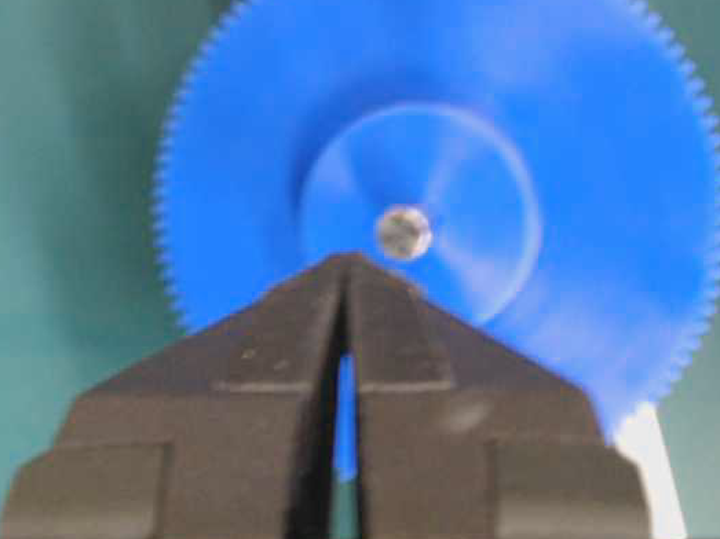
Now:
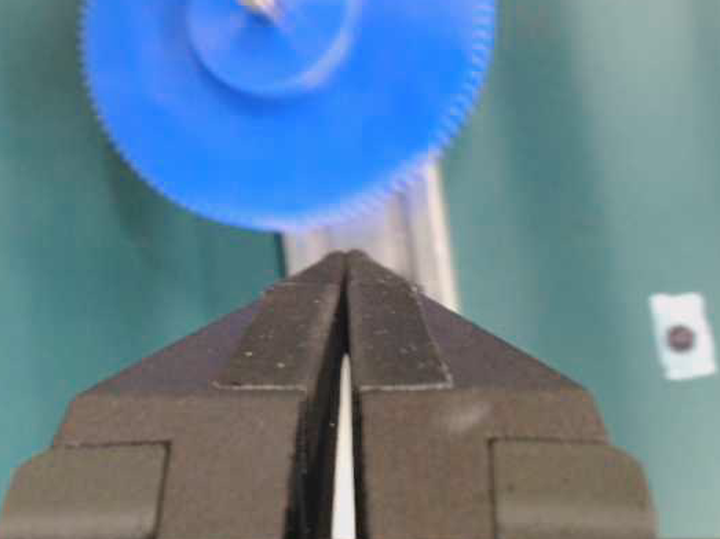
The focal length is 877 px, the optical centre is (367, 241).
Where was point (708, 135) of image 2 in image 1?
out of view
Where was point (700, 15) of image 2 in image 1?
out of view
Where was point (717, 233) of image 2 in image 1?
out of view
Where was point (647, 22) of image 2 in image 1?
out of view
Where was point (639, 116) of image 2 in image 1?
out of view
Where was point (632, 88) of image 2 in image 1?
out of view
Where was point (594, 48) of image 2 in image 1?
out of view
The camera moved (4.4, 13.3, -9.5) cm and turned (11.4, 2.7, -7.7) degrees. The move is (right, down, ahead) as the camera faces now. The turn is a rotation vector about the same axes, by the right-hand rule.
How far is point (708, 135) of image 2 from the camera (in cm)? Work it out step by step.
Match in image 1: out of view, so can't triangulate
Depth ≈ 30.9 cm
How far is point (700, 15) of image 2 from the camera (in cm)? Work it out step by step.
Match in image 1: out of view, so can't triangulate
Depth ≈ 31.4 cm
